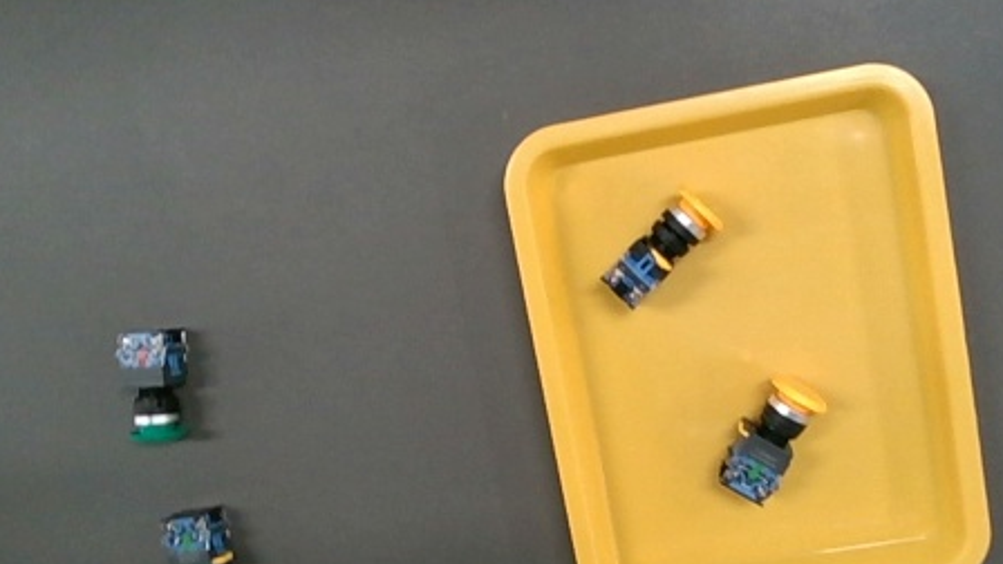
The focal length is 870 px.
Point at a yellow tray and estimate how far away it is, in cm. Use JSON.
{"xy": [825, 283], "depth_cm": 56.2}
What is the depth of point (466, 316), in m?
0.594
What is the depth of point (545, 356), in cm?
55.9
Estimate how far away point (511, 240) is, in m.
0.584
